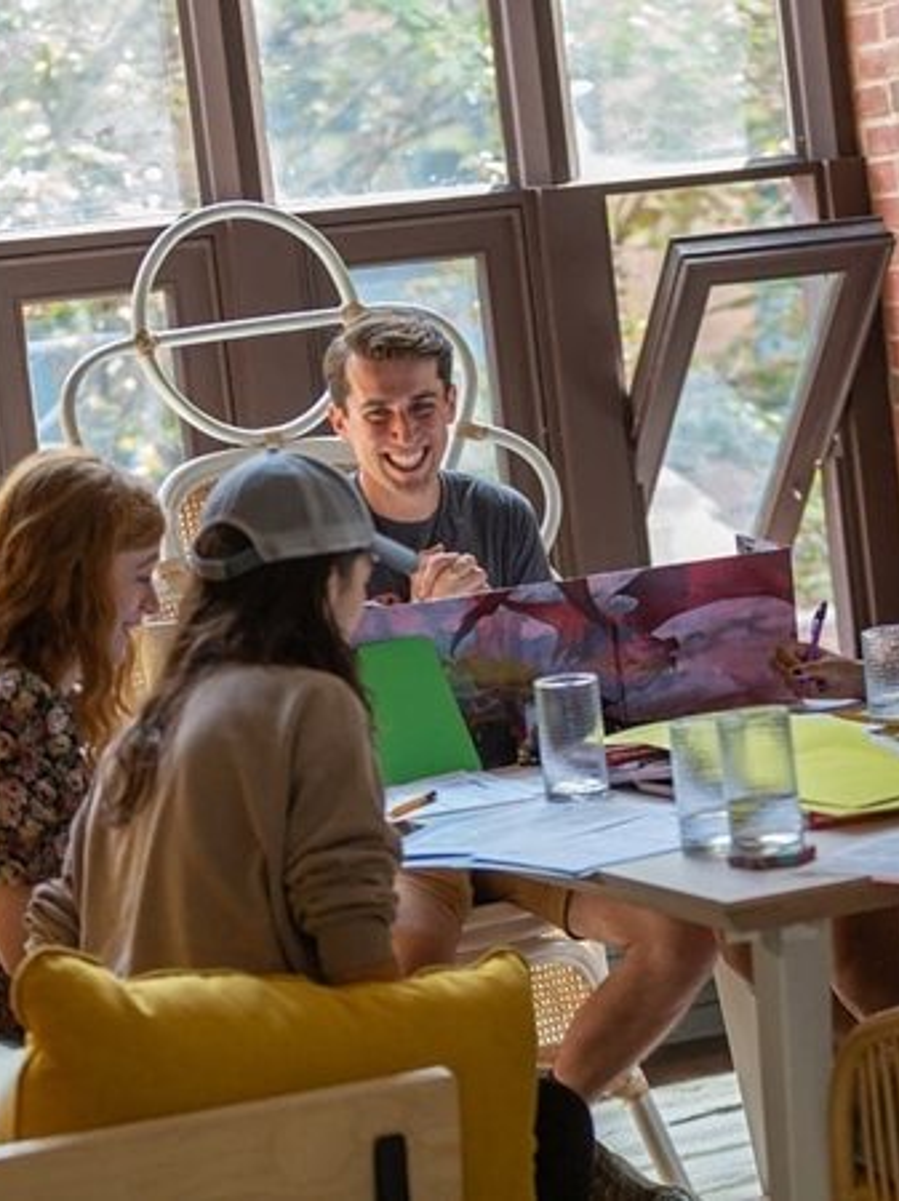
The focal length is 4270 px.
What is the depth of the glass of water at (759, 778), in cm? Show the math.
Edges: (755, 707), (771, 869)
Actual span ≈ 15.9 cm
Span in the image = sqrt((771 - 755)^2 + (869 - 707)^2) = 163 px
Distance from the camera = focal length * actual span / span in the image = 4270 * 15.9 / 163 = 416.5 cm
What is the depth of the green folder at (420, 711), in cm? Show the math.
Edges: (402, 636), (432, 779)
Actual span ≈ 17.7 cm
Span in the image = sqrt((432 - 402)^2 + (779 - 636)^2) = 146 px
Distance from the camera = focal length * actual span / span in the image = 4270 * 17.7 / 146 = 517.7 cm
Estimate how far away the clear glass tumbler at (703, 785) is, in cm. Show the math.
Edges: (693, 716), (705, 856)
Actual span ≈ 14.3 cm
Span in the image = sqrt((705 - 693)^2 + (856 - 716)^2) = 141 px
Distance from the camera = focal length * actual span / span in the image = 4270 * 14.3 / 141 = 433.1 cm
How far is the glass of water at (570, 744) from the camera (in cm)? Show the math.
Edges: (563, 673), (578, 799)
Actual span ≈ 14.5 cm
Span in the image = sqrt((578 - 563)^2 + (799 - 673)^2) = 127 px
Distance from the camera = focal length * actual span / span in the image = 4270 * 14.5 / 127 = 487.5 cm
